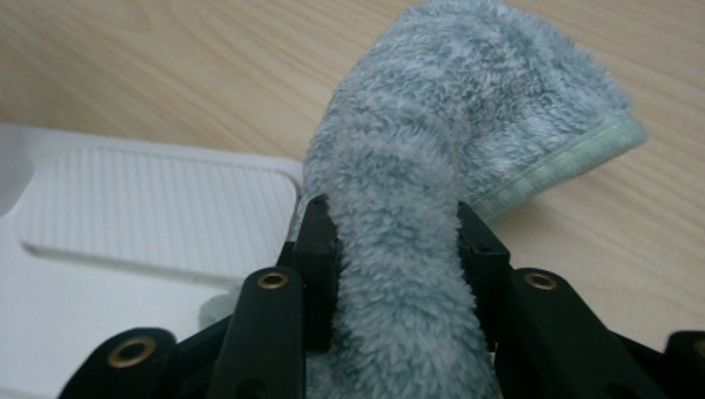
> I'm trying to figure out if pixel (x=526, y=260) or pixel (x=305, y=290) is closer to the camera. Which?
pixel (x=305, y=290)
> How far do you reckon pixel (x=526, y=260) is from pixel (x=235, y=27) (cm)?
17.4
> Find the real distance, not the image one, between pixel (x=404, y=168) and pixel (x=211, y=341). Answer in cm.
5.1
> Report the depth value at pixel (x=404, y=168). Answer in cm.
7.9
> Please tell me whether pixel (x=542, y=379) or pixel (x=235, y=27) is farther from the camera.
pixel (x=235, y=27)
